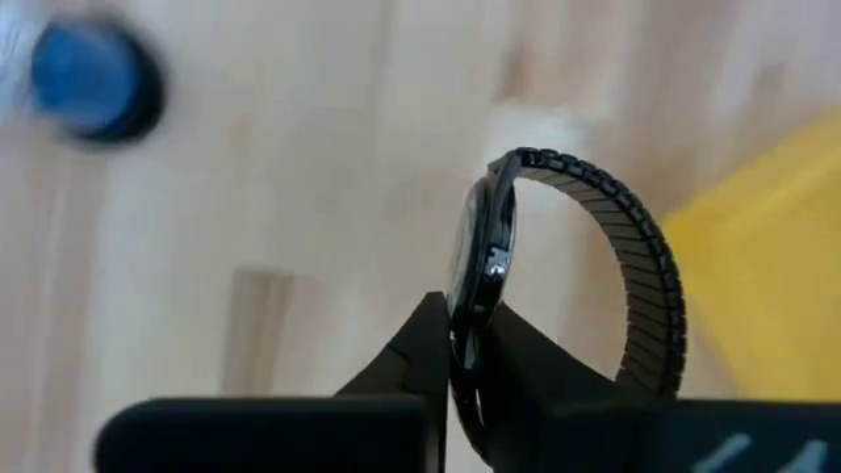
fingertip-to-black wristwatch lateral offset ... right: 41 mm
